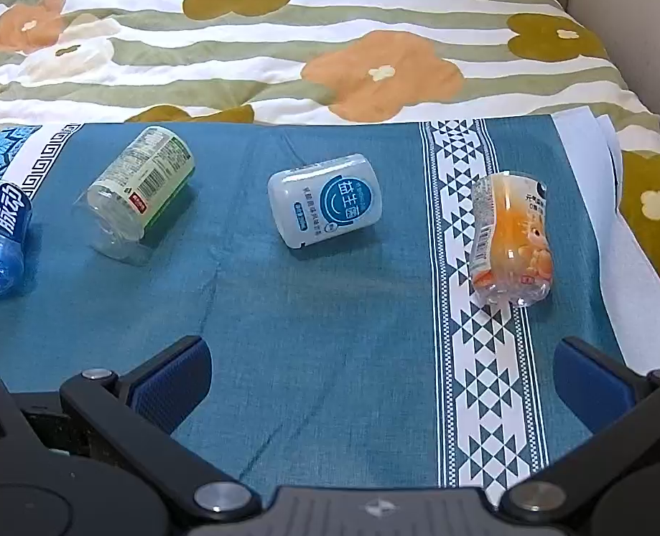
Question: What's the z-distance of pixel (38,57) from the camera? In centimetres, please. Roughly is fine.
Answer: 105

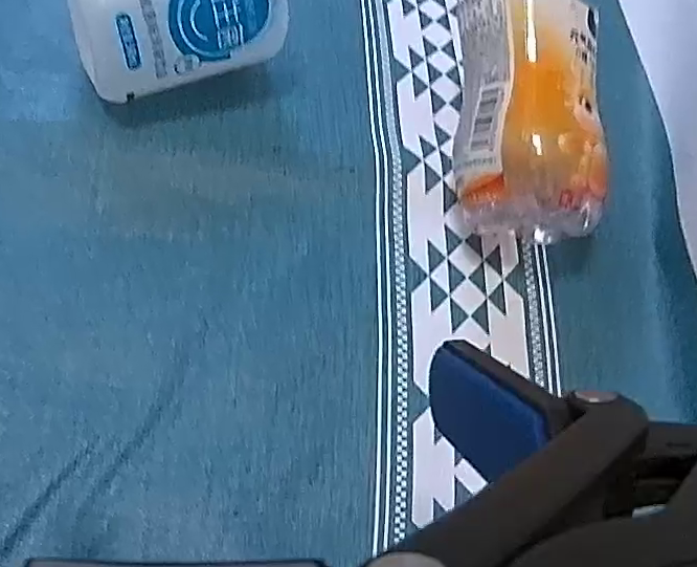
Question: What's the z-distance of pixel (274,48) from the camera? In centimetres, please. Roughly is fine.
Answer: 30

